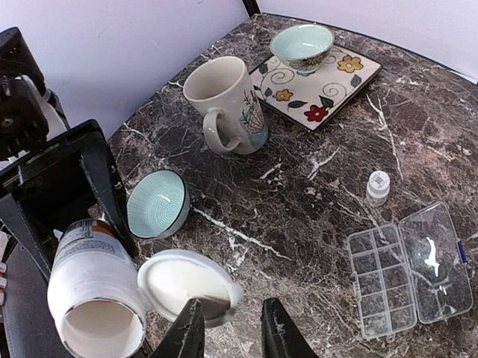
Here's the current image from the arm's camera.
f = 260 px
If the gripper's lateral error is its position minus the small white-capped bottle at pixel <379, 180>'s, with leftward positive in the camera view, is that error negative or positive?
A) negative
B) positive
B
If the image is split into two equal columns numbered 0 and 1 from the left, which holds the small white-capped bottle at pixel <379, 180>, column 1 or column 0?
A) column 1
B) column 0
A
